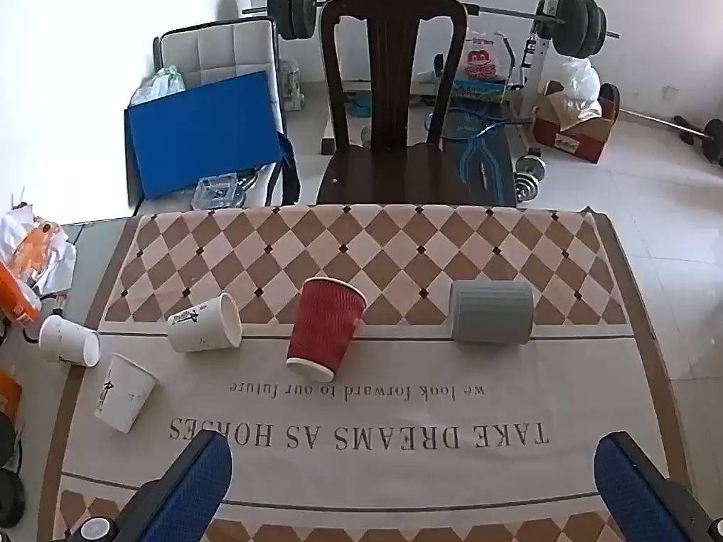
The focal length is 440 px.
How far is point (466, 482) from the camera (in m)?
0.49
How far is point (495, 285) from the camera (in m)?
0.56
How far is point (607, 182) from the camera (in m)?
2.02
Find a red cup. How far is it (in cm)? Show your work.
Pixel: (324, 339)
Edge pixels: (294, 322), (353, 336)
Apparent size = sqrt((353 - 294)^2 + (336 - 322)^2) = 61 px
Physical size: about 7.5 cm
Depth = focal length * physical size / apparent size = 440 * 7.5 / 61 = 54.1 cm
